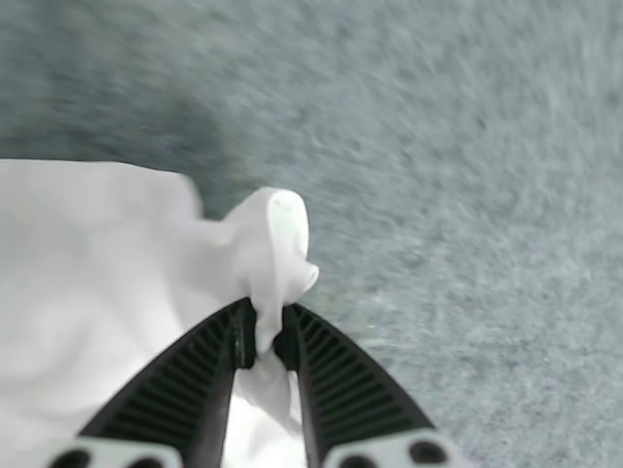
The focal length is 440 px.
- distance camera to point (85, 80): 181 mm
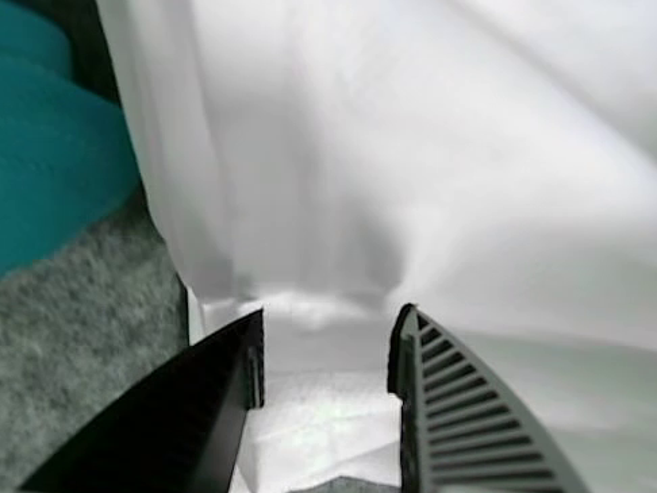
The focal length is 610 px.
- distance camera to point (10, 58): 97 mm
